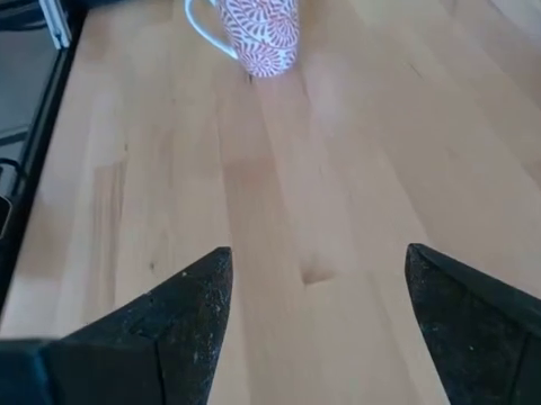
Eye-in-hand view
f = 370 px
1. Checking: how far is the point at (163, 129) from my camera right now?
Maybe 15.1 inches.
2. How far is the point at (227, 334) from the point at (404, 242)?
5.5 inches or so.
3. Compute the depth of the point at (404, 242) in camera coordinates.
Roughly 10.2 inches from the viewpoint.
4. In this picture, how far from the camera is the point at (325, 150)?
Maybe 12.8 inches.
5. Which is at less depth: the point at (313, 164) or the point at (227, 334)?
The point at (227, 334) is nearer.
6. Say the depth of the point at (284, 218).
Looks like 11.5 inches.
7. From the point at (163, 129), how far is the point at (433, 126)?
It's about 10.4 inches.
